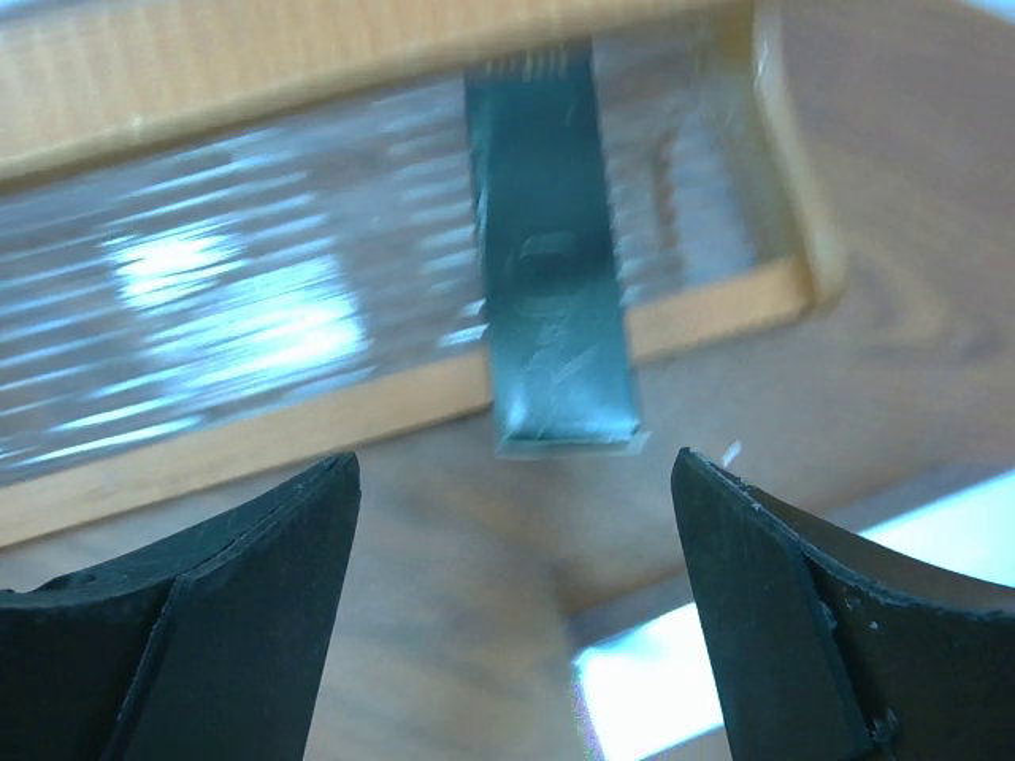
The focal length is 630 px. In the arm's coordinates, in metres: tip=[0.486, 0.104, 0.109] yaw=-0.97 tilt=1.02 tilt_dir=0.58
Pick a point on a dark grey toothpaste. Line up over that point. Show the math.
Dark grey toothpaste: at (547, 317)
Where the gripper would land: (510, 472)
Error right in the image ≈ 0.011 m
Error up in the image ≈ 0.044 m
Image right, in the arm's axes = (cos(yaw), sin(yaw)) = (cos(-0.97), sin(-0.97)) = (0.565, -0.825)
Image up, in the arm's axes = (-sin(yaw), cos(yaw)) = (0.825, 0.565)
Move = error right · image right + error up · image up = 0.011 · (0.565, -0.825) + 0.044 · (0.825, 0.565) = (0.043, 0.016) m
Target = tip + move = (0.486, 0.104) + (0.043, 0.016) = (0.529, 0.120) m
Distance to move = √(0.043² + 0.016²) = 0.046 m
Lined up already (within 0.02 m)? 0.046 ≥ 0.02, so no
